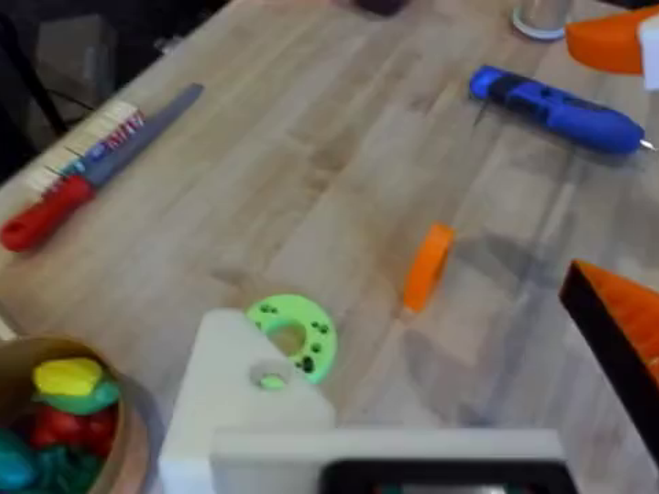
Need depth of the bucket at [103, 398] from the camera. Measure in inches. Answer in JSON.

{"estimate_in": 12.7}

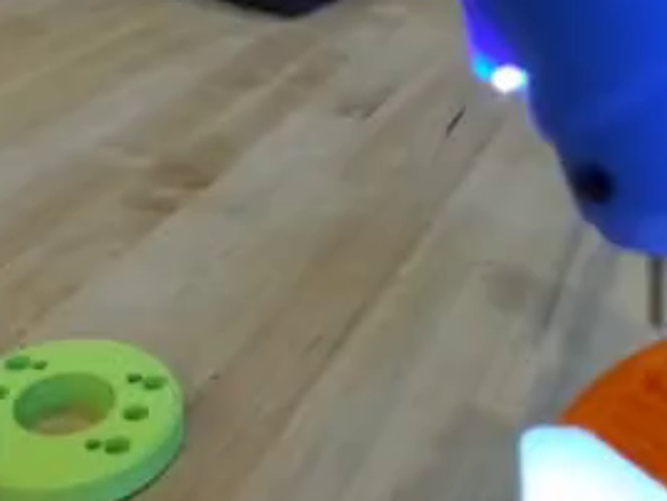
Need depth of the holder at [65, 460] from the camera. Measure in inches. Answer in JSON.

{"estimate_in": 13.9}

